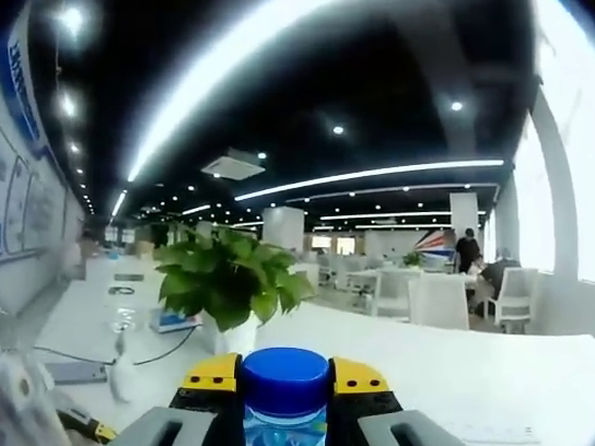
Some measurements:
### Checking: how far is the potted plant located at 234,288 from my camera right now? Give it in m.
0.44

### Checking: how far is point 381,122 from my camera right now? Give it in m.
2.65

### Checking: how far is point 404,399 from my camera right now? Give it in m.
0.31

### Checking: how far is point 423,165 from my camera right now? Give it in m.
3.23

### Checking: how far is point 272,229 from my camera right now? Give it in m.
5.02

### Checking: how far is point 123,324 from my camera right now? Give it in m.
0.54

